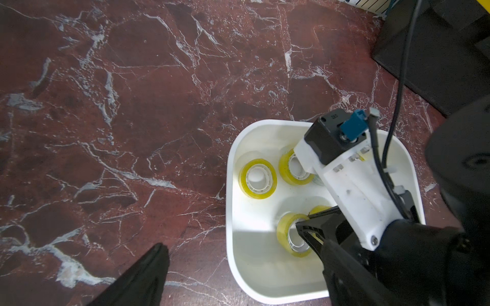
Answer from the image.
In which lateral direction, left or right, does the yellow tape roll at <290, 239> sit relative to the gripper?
Should be right.
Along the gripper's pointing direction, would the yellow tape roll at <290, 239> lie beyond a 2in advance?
Yes
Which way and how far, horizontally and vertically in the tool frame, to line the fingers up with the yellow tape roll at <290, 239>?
You'd move 2.2in right and 4.0in down.
